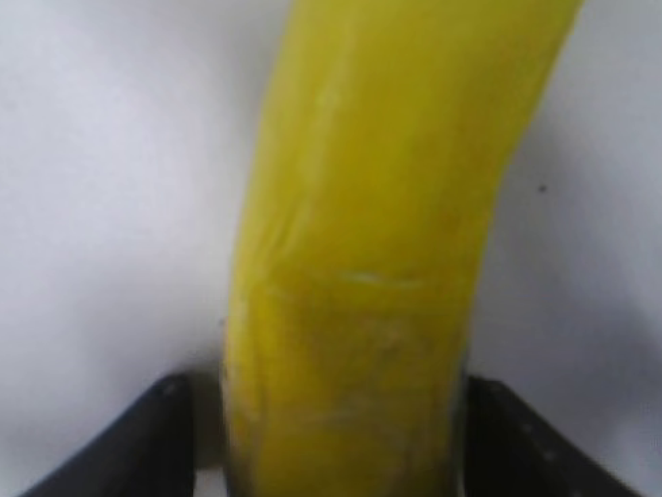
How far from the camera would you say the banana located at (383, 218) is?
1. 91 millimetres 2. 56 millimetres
1
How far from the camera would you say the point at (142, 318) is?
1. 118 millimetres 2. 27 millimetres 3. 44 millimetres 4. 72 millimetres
1
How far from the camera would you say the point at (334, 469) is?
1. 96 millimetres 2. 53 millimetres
1
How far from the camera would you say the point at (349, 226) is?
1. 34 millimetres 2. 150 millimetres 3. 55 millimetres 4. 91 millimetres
4
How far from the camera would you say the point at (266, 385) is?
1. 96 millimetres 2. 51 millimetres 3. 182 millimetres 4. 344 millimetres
1
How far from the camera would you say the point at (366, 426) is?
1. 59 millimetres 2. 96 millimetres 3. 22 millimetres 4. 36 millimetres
2
